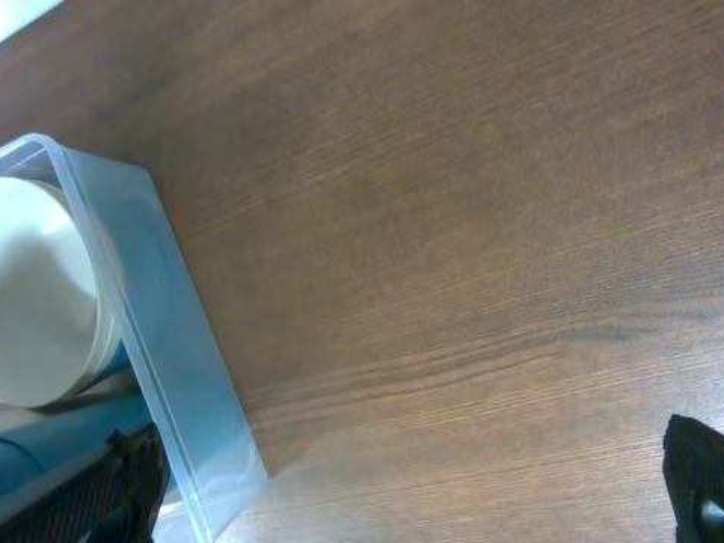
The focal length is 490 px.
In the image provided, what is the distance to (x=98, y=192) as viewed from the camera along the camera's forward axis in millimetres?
363

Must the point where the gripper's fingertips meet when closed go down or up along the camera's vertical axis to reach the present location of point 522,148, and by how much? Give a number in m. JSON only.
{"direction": "up", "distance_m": 0.119}

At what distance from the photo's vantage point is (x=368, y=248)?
0.374 meters

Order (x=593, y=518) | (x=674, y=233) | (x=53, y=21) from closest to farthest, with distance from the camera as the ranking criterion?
1. (x=674, y=233)
2. (x=593, y=518)
3. (x=53, y=21)

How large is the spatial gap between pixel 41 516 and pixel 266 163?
0.349m

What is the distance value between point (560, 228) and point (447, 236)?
0.078 meters

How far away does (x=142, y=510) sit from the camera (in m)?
0.095

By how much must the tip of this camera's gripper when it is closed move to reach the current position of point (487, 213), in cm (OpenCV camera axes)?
(8.2, -7.6, 24.6)

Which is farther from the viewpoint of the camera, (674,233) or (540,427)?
(540,427)

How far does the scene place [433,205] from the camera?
35.4 centimetres

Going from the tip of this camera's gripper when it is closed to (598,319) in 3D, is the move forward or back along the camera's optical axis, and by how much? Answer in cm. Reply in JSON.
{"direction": "forward", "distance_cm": 22.5}

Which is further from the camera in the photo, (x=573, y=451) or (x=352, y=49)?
(x=352, y=49)

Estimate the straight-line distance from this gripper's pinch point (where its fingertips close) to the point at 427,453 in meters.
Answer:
0.297

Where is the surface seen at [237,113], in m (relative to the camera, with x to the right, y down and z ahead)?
(-0.100, -0.128, 0.405)

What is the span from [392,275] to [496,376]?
106mm

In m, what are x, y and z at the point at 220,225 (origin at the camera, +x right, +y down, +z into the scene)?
(-0.116, -0.038, 0.418)

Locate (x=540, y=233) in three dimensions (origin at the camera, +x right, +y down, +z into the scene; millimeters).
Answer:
(124, -27, 329)

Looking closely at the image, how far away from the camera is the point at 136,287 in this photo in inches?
14.12

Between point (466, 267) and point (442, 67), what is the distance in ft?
0.474

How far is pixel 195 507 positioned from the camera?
1.092ft

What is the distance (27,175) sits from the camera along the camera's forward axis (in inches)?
14.68

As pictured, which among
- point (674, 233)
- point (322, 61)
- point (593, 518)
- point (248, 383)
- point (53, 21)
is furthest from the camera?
point (53, 21)

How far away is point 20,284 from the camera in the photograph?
1.443 ft

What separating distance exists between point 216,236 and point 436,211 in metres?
0.188

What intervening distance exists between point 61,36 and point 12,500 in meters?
0.511

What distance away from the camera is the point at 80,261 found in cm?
43.6
